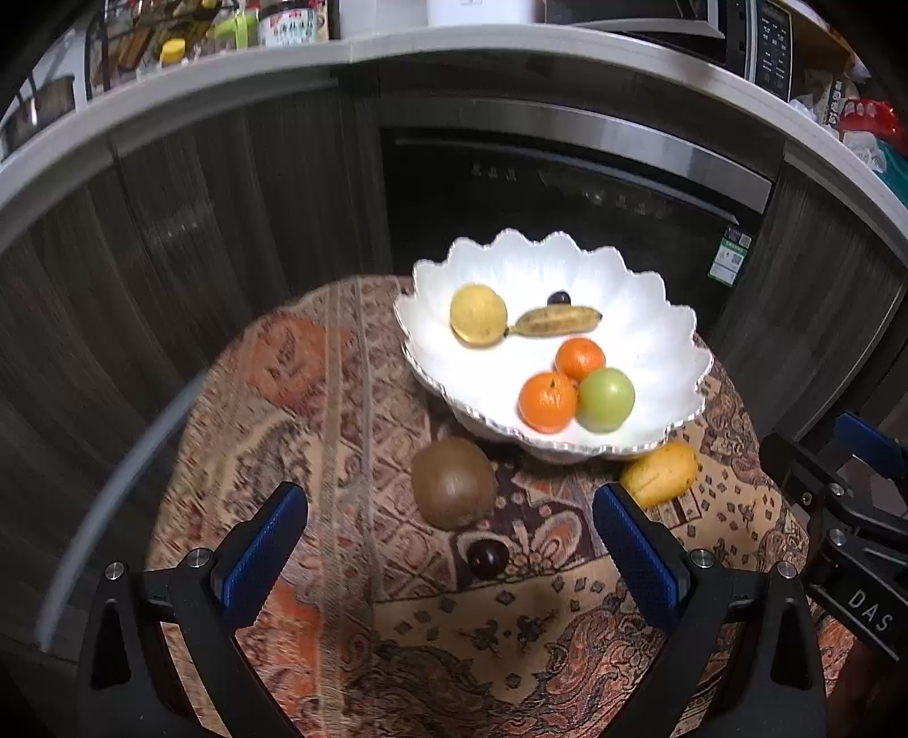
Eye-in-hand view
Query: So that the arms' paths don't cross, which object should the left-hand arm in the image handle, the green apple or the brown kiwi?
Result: the brown kiwi
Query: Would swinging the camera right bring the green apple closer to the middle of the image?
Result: yes
